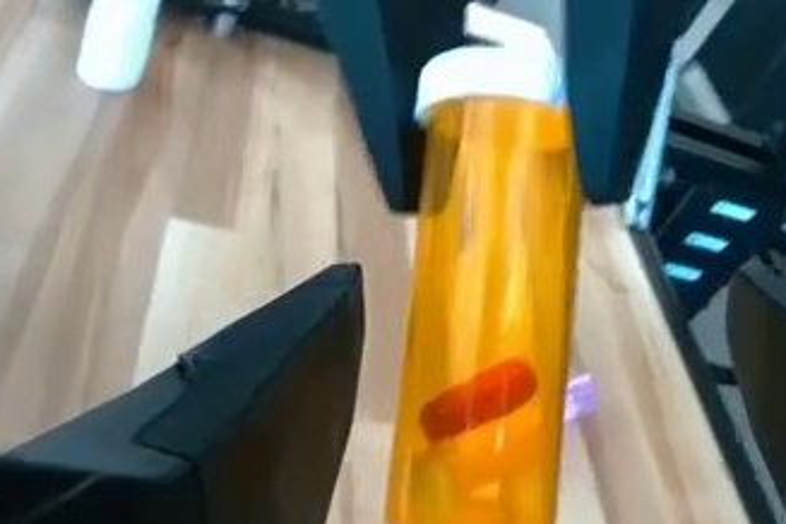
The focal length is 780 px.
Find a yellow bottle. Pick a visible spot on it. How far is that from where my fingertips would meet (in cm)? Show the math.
Where the fingertips would meet: at (562, 306), depth ≈ 11.0 cm
Yellow bottle: at (498, 227), depth ≈ 9.7 cm
Forward = object depth − fingertip depth = 9.7 − 11.0 = -1.3 cm
Right of the fingertips ≈ -0.9 cm
Down from the fingertips ≈ -1.2 cm
Total distance = √(forward² + right² + down²) = √((-1.3)² + (-0.9)² + (-1.2)²) = 2.0 cm
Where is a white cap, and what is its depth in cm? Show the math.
Position in the image: (472, 70)
Opposite edges: (419, 87), (557, 67)
Span in the image = √((557 − 419)² + (87 − 67)²) = 139 px
Actual span ≈ 1.9 cm
Distance = focal length × actual span ÷ span in the image = 780 × 1.9 ÷ 139 = 10.7 cm
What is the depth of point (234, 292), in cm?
37.7
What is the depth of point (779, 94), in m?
3.031
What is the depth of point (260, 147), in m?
0.465
